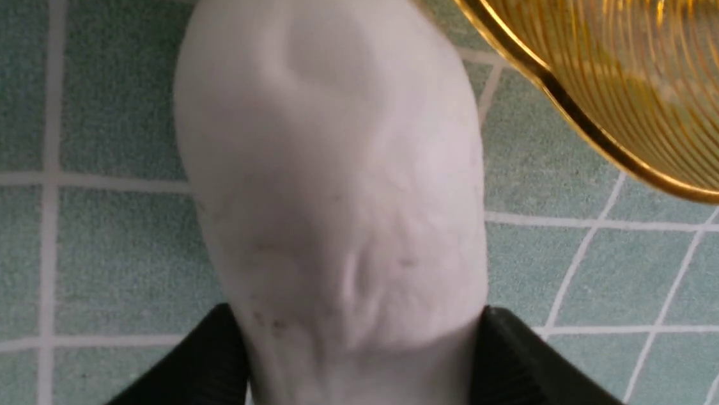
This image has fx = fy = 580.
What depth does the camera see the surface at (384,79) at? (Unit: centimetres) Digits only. 8.2
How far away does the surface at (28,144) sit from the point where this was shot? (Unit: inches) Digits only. 4.2
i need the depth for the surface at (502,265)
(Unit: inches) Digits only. 6.1
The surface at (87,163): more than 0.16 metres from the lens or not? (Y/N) N
